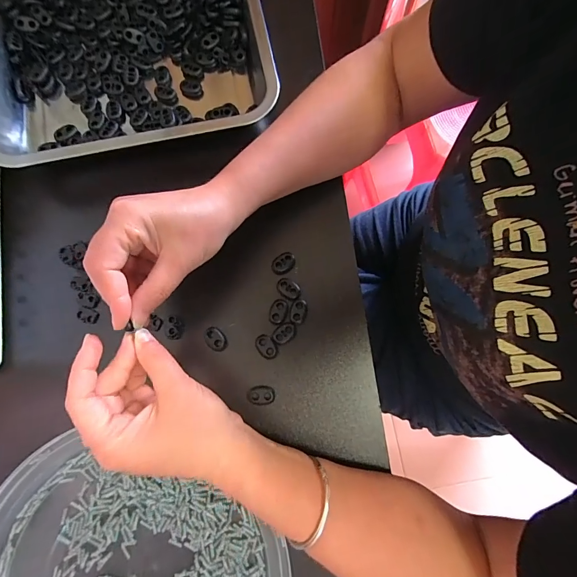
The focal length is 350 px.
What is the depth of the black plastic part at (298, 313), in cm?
30.6
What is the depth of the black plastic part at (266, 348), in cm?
29.9
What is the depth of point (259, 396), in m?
0.291
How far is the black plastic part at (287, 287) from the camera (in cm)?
31.2
